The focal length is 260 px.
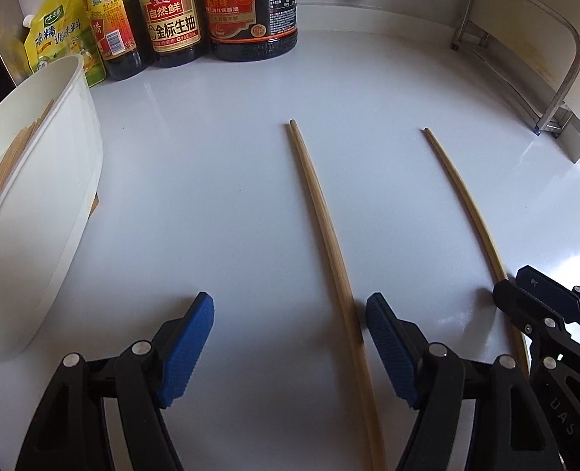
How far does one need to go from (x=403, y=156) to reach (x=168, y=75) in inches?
9.92

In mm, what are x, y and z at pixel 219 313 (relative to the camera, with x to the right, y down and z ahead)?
(-34, 38, 121)

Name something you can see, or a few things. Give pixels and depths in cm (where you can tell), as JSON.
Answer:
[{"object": "yellow seasoning pouch", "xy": [62, 34]}, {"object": "big dark jug", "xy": [250, 7], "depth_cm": 17.2}, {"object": "glossy white counter", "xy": [214, 181], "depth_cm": 15.7}]

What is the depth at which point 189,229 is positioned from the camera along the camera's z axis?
14.1 centimetres

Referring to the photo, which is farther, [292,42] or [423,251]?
[292,42]

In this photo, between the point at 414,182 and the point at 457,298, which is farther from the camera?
the point at 414,182

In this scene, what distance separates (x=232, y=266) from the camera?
0.132m

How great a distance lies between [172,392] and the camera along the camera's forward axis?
6.5cm

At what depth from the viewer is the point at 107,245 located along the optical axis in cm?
13.6

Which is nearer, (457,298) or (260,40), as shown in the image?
(457,298)

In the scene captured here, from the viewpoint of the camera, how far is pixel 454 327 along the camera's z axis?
116 mm

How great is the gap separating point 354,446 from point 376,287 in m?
0.083

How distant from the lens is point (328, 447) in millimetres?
91

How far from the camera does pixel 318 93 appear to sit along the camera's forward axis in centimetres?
20.0

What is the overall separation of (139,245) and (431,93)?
291mm

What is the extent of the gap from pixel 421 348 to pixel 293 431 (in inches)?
2.75

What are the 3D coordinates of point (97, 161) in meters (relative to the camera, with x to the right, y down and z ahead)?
(-0.136, -0.051, 0.143)

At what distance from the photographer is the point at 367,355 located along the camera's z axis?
111 millimetres
